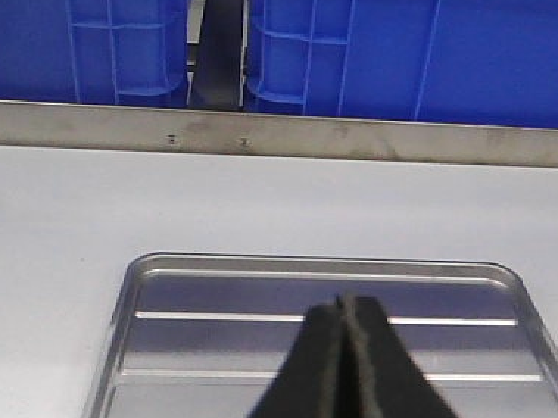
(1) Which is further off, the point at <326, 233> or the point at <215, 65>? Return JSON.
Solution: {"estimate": "point at <215, 65>"}
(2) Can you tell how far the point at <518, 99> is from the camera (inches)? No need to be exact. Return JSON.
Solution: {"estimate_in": 23}
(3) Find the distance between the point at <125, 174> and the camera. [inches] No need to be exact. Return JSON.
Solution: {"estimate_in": 22}
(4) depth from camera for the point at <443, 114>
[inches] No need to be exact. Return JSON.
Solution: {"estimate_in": 23}
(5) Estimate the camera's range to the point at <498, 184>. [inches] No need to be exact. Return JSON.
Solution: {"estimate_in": 22}
